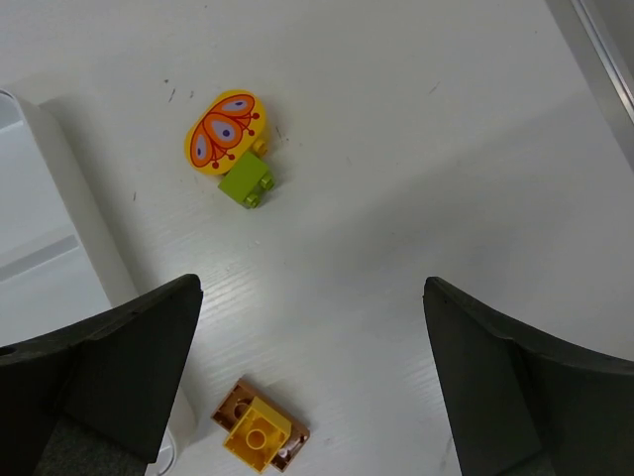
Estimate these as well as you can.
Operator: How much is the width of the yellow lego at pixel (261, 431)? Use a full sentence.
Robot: A grasp on the yellow lego at pixel (261, 431) requires a jaw opening of about 3.2 centimetres.
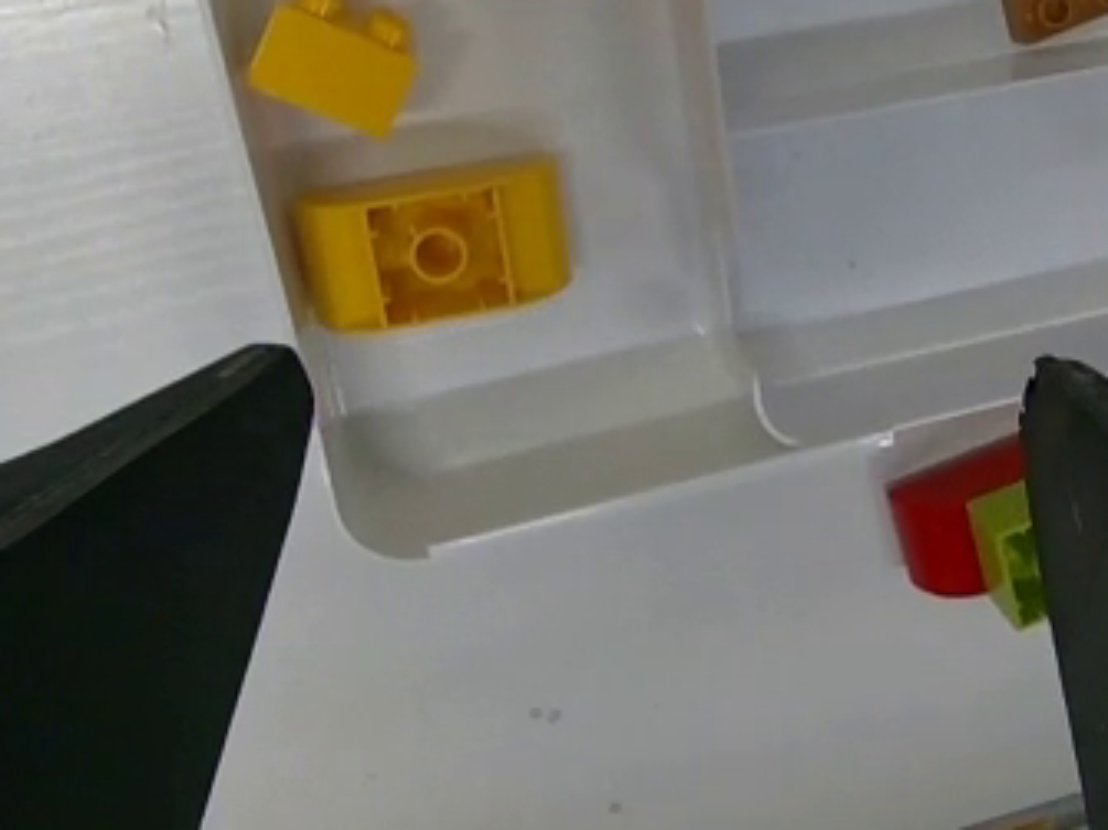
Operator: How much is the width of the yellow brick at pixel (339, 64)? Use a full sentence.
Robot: A grasp on the yellow brick at pixel (339, 64) requires a jaw opening of about 2.2 centimetres.
